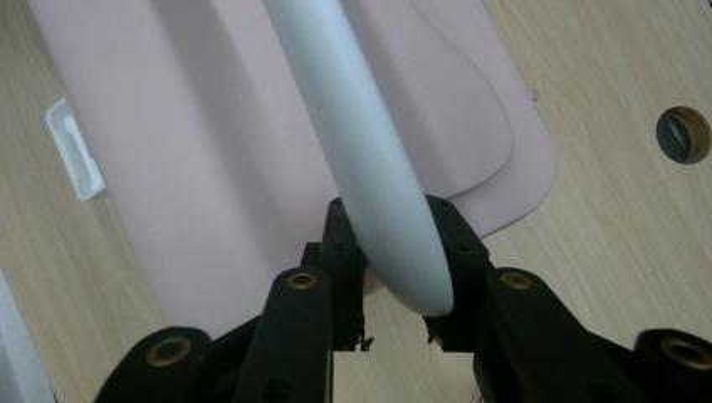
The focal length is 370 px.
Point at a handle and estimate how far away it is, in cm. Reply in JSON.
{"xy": [370, 158], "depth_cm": 6.8}
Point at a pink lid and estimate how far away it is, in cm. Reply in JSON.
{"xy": [209, 151], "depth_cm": 12.0}
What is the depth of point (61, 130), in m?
0.163
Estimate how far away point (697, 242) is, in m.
0.293
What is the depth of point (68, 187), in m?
0.261
